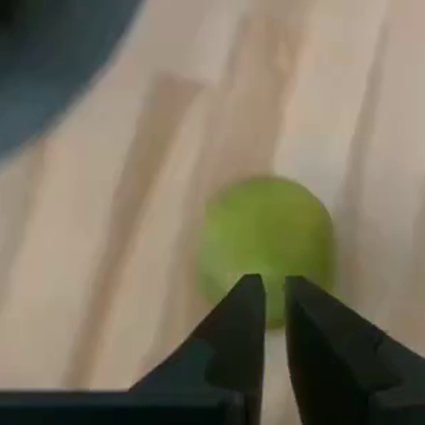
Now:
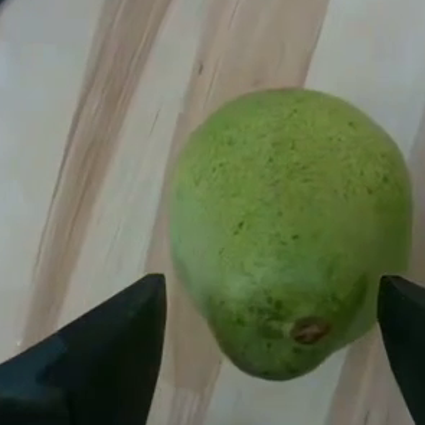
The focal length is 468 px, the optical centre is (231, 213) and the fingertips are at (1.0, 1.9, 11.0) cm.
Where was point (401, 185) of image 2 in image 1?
[327, 230]
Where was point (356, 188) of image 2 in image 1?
[304, 232]
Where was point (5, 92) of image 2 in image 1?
[65, 175]
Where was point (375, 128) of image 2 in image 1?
[314, 197]
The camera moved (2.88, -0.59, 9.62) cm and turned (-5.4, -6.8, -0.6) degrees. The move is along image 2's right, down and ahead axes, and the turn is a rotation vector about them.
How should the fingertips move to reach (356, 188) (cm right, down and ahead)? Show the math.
Match in image 1: (304, 232)
Lens distortion: small
Corrected for the turn = (304, 232) rotated by (5.4, 6.8, 0.6) degrees = (362, 189)
Shift in x = 362 - 356 = 6 px, too small to triangulate
Depth by eye ≈ 10.6 cm
Right of the camera = (x - centre x) · depth / focal length = (356 - 231) · 10.6 / 468 = 2.8 cm
Down from the camera = (y - centre y) · depth / focal length = (188 - 213) · 10.6 / 468 = -0.6 cm
From the fingertips = (right, down, depth) - fingertips = (2.8, -0.6, 10.6) - (1.0, 1.9, 11.0) = (1.8, -2.5, -0.4) cm
Is that point where the fingertips would close? no
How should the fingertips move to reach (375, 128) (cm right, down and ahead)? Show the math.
Match in image 1: (314, 197)
Lens distortion: small
Corrected for the turn = (314, 197) rotated by (5.4, 6.8, 0.6) degrees = (374, 153)
Shift in y = 153 - 128 = 25 px
Pixels from centre = 153 - 213 = -60 px
Depth = (focal length · move down - pixels from centre · move ahead) / shift = (468 · (-0.59) - (-60) · 9.62) / 25 = (-276.12 - (-577.2)) / 25 = 301.08 / 25 = 12.0 cm
Right of the camera = (x - centre x) · depth / focal length = (375 - 231) · 12.0 / 468 = 3.7 cm
Down from the camera = (y - centre y) · depth / focal length = (128 - 213) · 12.0 / 468 = -2.2 cm
From the fingertips = (right, down, depth) - fingertips = (3.7, -2.2, 12.0) - (1.0, 1.9, 11.0) = (2.7, -4.1, 1.0) cm
Is that point where the fingertips would close? no
